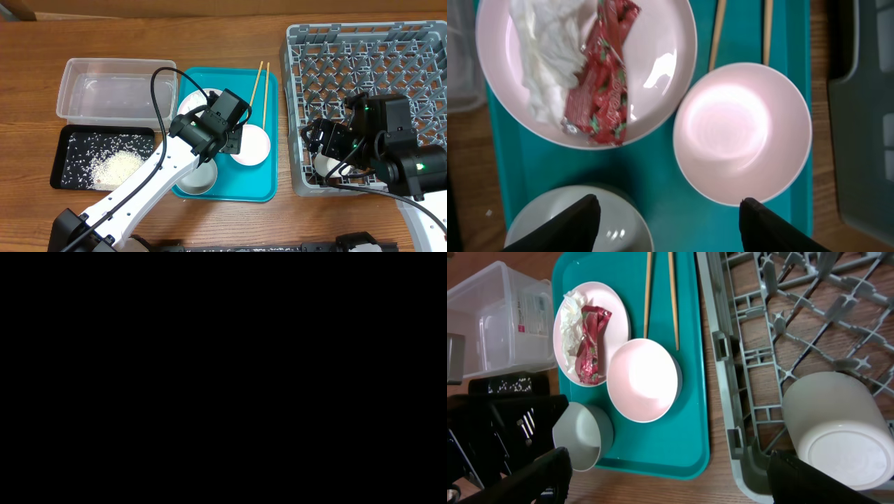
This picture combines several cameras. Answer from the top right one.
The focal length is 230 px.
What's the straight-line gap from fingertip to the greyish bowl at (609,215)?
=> 14.5 cm in a straight line.
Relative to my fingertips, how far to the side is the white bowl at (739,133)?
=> 6.9 cm to the right to line up with the white bowl at (739,133).
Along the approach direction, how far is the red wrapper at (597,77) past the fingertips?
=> 11.4 cm in the pointing direction.
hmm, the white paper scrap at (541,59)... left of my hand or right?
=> I'd say left.
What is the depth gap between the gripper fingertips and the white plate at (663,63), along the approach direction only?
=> About 15.4 cm.
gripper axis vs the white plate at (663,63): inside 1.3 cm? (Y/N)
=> N
